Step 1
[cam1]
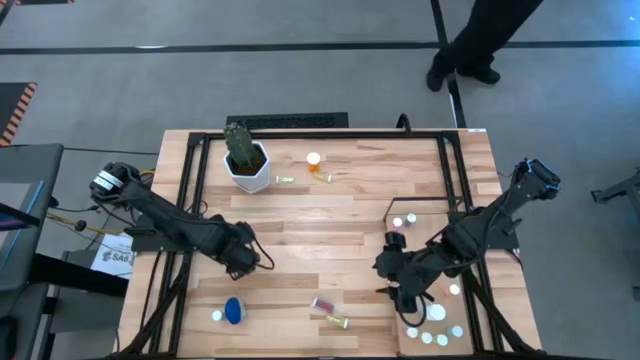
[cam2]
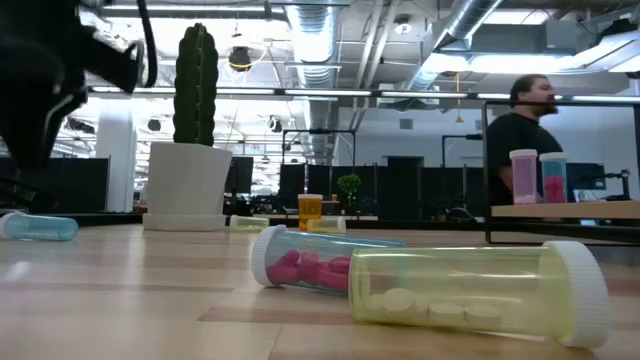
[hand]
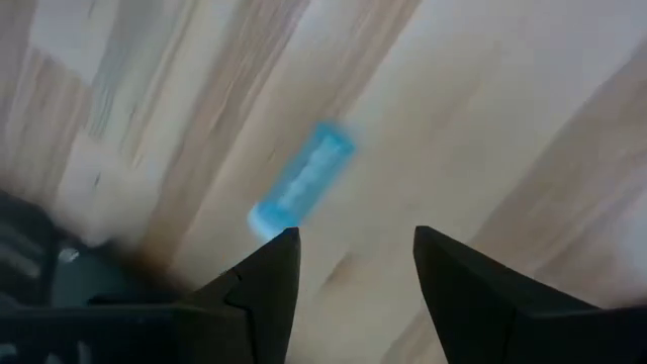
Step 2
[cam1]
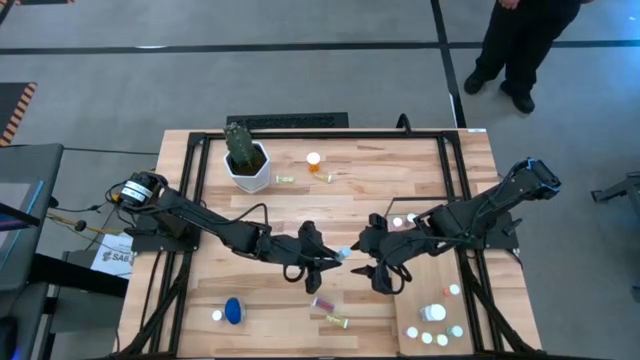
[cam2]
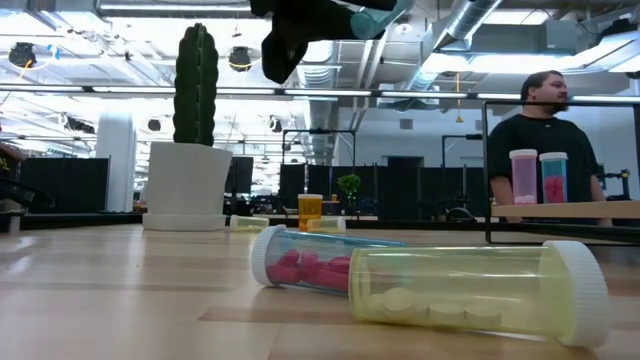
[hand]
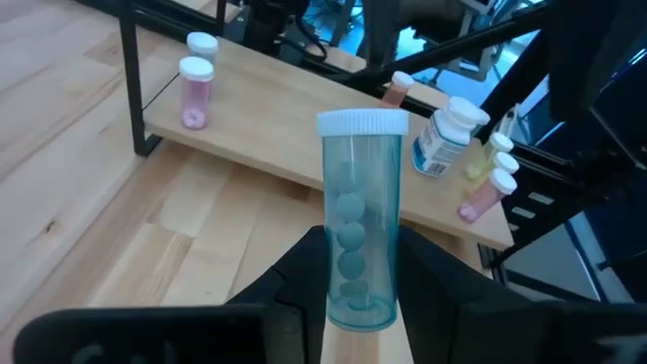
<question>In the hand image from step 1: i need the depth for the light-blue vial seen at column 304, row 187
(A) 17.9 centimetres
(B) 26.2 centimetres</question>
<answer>A</answer>
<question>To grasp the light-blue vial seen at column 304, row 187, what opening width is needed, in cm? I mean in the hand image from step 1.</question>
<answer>2.5 centimetres</answer>
